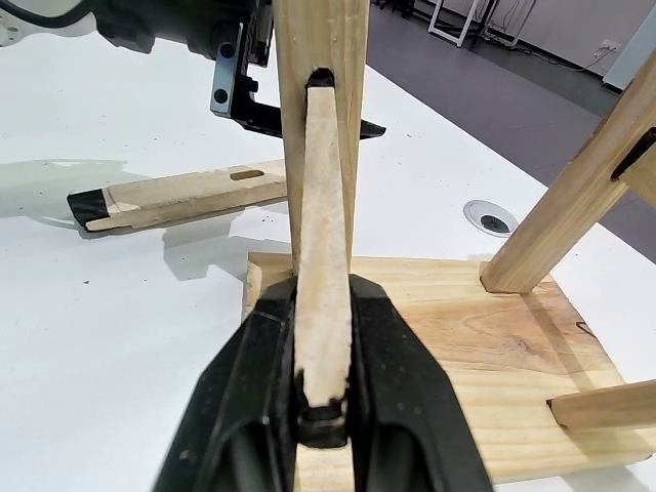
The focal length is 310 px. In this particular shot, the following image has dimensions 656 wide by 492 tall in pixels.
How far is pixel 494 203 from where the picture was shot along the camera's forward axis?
359 millimetres

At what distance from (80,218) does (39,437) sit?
13.7 cm

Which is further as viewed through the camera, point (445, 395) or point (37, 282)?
point (37, 282)

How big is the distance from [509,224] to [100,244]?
37.7 cm

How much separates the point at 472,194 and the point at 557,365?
220mm

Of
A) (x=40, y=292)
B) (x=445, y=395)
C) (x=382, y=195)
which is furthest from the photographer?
(x=382, y=195)

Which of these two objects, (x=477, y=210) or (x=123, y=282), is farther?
(x=477, y=210)

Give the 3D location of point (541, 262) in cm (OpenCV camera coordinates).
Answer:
(15.3, 0.0, 22.2)

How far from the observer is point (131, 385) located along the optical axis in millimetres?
166

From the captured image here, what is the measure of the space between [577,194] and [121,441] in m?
0.283

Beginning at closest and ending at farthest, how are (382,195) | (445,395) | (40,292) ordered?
1. (445,395)
2. (40,292)
3. (382,195)

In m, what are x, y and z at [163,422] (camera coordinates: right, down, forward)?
(-0.082, 0.080, 0.157)

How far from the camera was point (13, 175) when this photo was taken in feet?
0.826

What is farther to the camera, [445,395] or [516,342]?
[516,342]

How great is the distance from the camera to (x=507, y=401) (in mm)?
181

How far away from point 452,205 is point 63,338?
0.348m

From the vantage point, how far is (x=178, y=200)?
24.0 cm

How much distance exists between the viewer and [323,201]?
0.087 m

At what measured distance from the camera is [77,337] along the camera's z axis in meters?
0.177

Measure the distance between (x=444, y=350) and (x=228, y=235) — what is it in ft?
0.594

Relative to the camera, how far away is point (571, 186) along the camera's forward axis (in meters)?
0.190

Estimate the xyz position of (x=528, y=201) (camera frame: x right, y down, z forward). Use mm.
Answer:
(244, -75, 377)

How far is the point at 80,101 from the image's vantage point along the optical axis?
0.345m
